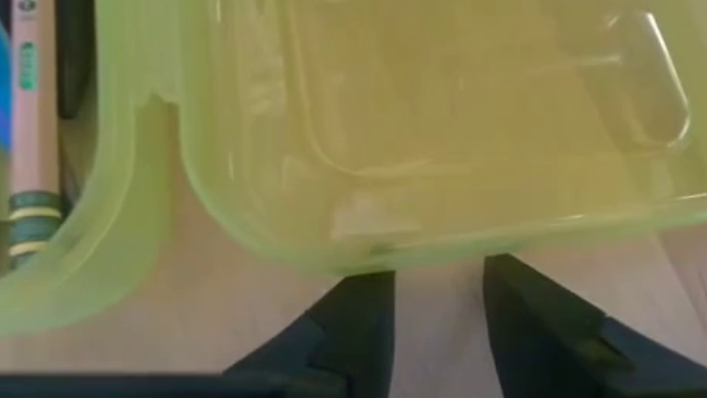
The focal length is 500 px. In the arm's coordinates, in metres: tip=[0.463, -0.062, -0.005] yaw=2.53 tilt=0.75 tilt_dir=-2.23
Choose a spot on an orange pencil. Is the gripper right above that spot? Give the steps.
Orange pencil: pixel (34, 201)
Spot straight below the gripper: (443, 279)
Error right in the picture ≈ -0.087 m
Error up in the picture ≈ 0.014 m
Picture right, in the arm's axes = (cos(yaw), sin(yaw)) = (cos(2.53), sin(2.53)) = (-0.819, 0.574)
Picture up, in the arm's axes = (-sin(yaw), cos(yaw)) = (-0.574, -0.819)
Move = error right × picture right + error up × picture up = -0.087 × (-0.819, 0.574) + 0.014 × (-0.574, -0.819) = (0.063, -0.061) m
Goal = tip + move = (0.463, -0.062) + (0.063, -0.061) = (0.526, -0.123) m
Length of the move = √(0.063² + (-0.061)²) = 0.088 m
Lined up (within 0.02 m)? 0.088 ≥ 0.02, so no
